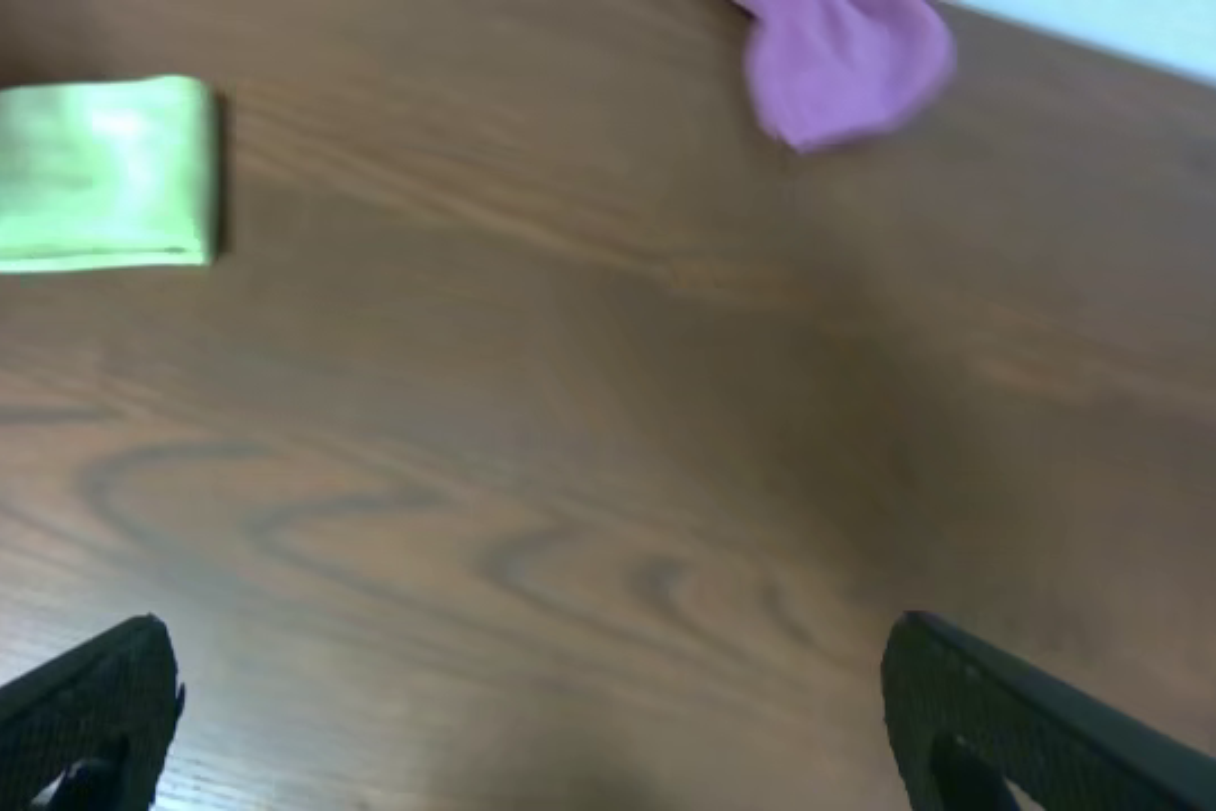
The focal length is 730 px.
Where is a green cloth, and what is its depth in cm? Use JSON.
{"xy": [66, 183], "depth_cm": 44.7}
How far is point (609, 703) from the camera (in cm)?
41.4
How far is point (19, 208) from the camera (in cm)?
44.6
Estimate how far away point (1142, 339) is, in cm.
53.9
